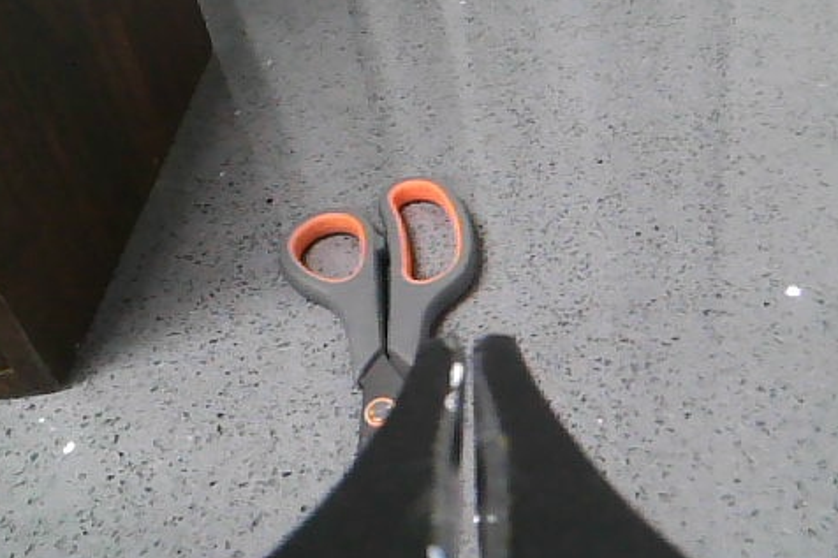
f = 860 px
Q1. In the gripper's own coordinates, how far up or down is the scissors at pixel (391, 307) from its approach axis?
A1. 86mm down

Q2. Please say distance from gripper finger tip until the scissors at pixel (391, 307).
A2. about 197mm

